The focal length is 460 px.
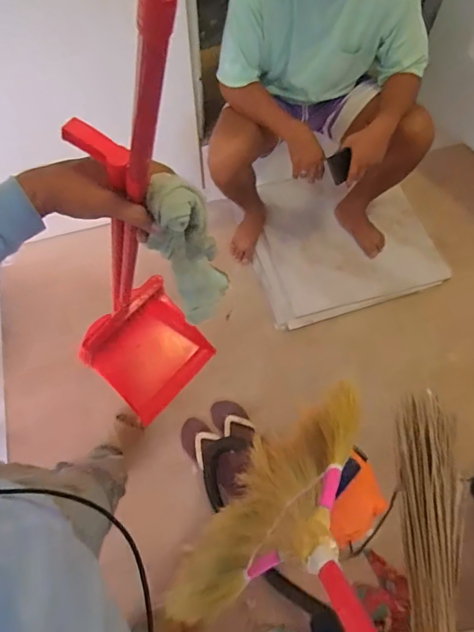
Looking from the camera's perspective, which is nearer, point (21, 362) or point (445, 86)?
point (21, 362)

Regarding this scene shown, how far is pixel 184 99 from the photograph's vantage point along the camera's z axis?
131.1cm

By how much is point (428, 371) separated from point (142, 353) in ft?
3.36

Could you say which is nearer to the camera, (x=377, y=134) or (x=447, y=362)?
(x=377, y=134)

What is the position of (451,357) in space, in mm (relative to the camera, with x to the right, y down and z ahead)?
(739, 142, 1598)

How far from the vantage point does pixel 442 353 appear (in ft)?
5.27

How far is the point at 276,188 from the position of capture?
5.978 ft

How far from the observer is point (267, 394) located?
1601 millimetres

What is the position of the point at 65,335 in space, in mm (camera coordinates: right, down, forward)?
(-566, 64, 1487)

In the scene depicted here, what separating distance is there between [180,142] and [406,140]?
725 millimetres

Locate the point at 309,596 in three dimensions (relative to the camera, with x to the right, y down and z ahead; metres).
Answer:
(0.181, 0.702, 1.167)

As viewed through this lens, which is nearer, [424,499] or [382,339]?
[424,499]

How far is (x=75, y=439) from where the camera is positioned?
1403 mm

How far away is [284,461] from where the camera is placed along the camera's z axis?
946 mm

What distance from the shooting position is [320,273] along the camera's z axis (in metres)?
1.74

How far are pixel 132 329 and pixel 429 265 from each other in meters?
1.19

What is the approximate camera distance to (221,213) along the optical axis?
174.6cm

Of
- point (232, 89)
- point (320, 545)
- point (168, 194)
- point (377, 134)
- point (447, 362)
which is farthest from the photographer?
point (447, 362)

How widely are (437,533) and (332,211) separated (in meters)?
1.40

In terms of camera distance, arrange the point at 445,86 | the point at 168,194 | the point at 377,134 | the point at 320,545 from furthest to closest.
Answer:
1. the point at 445,86
2. the point at 377,134
3. the point at 320,545
4. the point at 168,194

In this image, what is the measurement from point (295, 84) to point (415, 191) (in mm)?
786

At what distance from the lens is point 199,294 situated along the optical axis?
1.906ft

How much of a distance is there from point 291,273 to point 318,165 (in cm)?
48.3
